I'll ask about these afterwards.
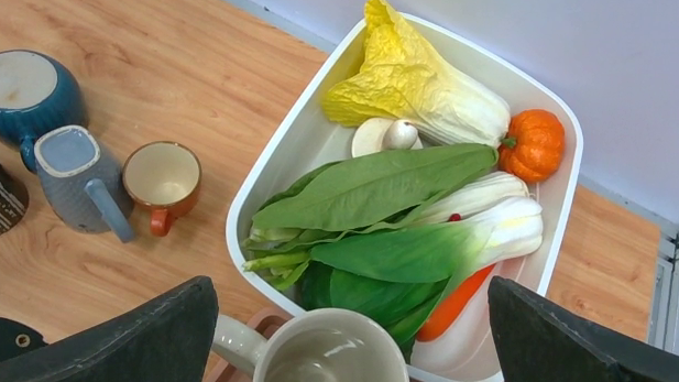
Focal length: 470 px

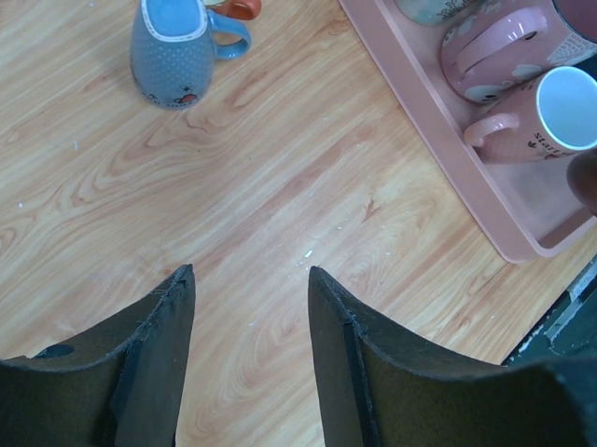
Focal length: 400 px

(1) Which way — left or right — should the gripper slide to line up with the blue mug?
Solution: left
